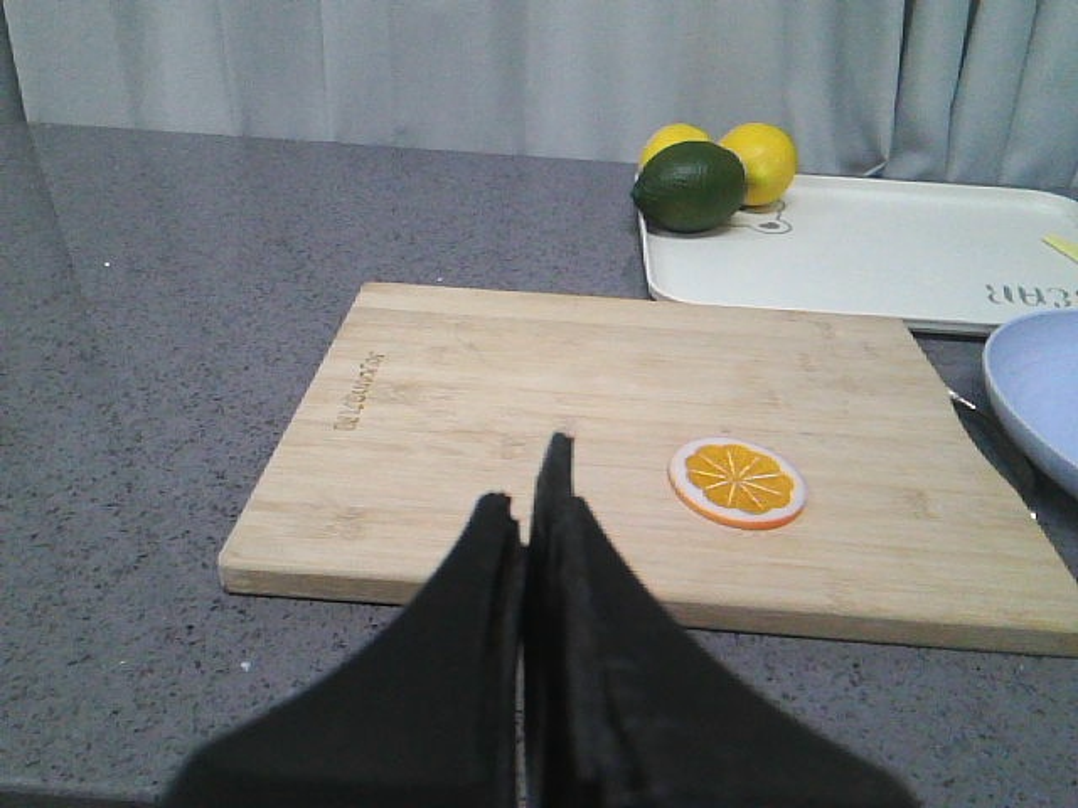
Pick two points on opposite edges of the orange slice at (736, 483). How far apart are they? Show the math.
Physical span ≈ 5.9 cm
Edges: (670, 461), (805, 506)
Span in pixels = √((805 - 670)² + (506 - 461)²) = 142 px
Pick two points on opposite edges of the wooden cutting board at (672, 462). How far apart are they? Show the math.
Physical span ≈ 32.6 cm
Edges: (285, 433), (1010, 489)
Span in pixels = √((1010 - 285)² + (489 - 433)²) = 727 px
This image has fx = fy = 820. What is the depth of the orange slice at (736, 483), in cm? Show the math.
Depth = focal length × physical span / span in pixels = 820 × 5.9 / 142 = 34.1 cm
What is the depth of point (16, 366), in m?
0.443
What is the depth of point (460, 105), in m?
0.772
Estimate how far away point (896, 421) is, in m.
0.410
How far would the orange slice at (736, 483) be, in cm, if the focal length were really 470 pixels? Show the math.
Depth = focal length × physical span / span in pixels = 470 × 5.9 / 142 = 19.5 cm
